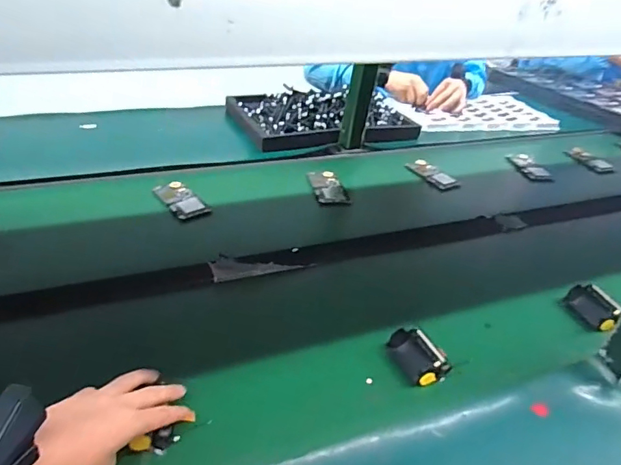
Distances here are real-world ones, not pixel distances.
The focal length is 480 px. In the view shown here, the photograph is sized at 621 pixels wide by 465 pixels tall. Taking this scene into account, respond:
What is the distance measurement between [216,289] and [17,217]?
2.115 feet

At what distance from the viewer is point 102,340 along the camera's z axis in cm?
61.9

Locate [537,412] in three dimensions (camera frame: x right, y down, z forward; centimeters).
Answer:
(26.4, 21.2, 58.6)

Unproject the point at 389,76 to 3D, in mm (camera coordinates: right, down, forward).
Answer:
(214, -434, 1365)

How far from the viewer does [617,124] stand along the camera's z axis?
143.7 centimetres

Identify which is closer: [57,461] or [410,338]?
[57,461]

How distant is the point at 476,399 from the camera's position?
1.927 feet

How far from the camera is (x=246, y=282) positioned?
730 mm

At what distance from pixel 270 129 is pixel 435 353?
0.652m

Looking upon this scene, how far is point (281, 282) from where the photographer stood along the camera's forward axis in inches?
29.82

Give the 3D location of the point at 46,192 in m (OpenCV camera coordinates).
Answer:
(-0.613, -0.093, 1.061)

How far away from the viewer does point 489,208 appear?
109.6cm

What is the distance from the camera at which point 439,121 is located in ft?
4.359

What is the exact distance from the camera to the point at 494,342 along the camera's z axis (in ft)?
2.262

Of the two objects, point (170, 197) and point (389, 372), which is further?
point (170, 197)

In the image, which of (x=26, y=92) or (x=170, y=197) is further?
(x=26, y=92)

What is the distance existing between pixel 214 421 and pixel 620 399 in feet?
1.637

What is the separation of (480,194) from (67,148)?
1.060 m

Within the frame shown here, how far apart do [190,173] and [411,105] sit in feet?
2.252

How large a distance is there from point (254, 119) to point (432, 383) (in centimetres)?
73.6

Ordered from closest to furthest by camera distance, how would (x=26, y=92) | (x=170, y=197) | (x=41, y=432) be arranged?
(x=41, y=432) < (x=170, y=197) < (x=26, y=92)

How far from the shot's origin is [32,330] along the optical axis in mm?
590

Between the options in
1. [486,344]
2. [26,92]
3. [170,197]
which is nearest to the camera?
[486,344]
